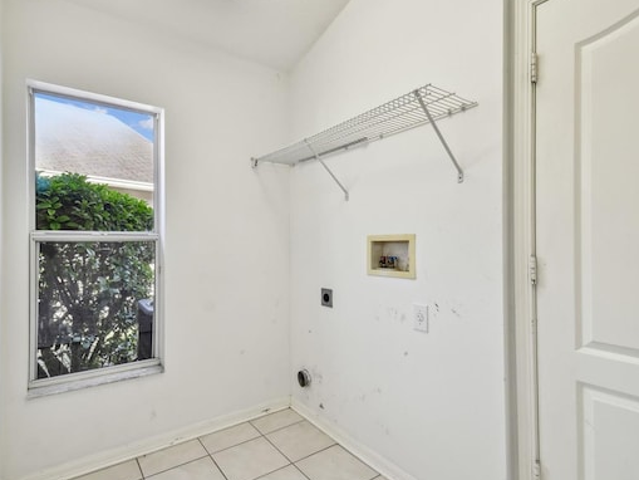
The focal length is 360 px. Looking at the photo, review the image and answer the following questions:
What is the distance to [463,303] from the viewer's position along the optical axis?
162 centimetres

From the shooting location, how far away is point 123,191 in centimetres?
212

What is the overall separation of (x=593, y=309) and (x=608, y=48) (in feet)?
2.89

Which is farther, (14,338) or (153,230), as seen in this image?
(153,230)

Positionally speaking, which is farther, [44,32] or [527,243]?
[44,32]

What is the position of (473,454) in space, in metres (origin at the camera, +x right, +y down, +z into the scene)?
(0.66, 0.92, 1.58)

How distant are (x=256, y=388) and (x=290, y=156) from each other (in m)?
1.68

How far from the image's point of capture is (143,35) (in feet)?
6.88

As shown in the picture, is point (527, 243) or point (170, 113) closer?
point (527, 243)

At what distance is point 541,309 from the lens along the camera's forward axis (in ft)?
4.64

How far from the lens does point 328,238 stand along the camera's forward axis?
2371 mm

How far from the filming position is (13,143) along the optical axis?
1.71 meters

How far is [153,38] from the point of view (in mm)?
2133

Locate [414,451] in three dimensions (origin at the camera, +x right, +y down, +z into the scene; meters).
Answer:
(0.47, 1.06, 1.83)

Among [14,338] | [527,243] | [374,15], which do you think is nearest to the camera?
[527,243]

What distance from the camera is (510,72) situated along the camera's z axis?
58.7 inches

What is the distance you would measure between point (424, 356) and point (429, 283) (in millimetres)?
359

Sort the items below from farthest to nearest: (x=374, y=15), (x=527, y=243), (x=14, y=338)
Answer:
1. (x=374, y=15)
2. (x=14, y=338)
3. (x=527, y=243)

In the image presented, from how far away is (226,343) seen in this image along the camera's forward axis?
2420mm

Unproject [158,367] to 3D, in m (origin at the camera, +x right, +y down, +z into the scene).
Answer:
(-1.01, 0.80, 2.18)

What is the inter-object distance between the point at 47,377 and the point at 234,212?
143cm

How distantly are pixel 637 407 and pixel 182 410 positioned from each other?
7.30ft

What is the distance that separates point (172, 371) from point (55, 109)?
5.48 feet
